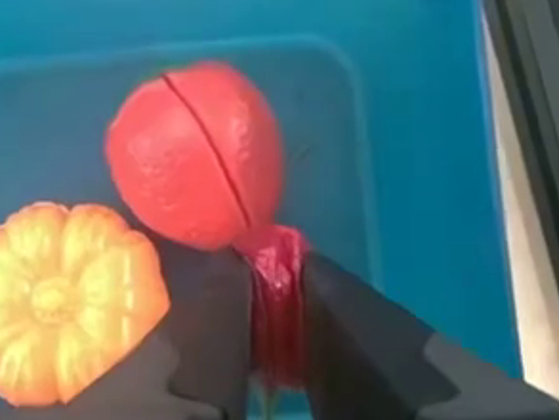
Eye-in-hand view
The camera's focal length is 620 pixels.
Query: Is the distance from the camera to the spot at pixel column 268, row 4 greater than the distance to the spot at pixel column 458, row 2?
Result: Yes
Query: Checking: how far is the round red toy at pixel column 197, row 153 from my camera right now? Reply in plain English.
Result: The distance between the lens and the round red toy at pixel column 197, row 153 is 14.5cm.
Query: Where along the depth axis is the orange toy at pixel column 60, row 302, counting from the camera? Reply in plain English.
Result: Relative to the camera, the orange toy at pixel column 60, row 302 sits at a depth of 14.0cm.
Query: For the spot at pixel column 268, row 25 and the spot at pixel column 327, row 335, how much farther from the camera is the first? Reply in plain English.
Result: From the viewpoint, the spot at pixel column 268, row 25 is farther than the spot at pixel column 327, row 335 by approximately 9.2cm.
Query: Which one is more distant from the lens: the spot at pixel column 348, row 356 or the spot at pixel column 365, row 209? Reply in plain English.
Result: Out of the spot at pixel column 348, row 356 and the spot at pixel column 365, row 209, the one further from the camera is the spot at pixel column 365, row 209.
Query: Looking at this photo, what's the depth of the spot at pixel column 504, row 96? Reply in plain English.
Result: The depth at the spot at pixel column 504, row 96 is 18.9cm.
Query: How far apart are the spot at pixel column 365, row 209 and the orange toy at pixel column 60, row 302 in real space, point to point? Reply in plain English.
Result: The distance of the spot at pixel column 365, row 209 from the orange toy at pixel column 60, row 302 is about 8.9cm.
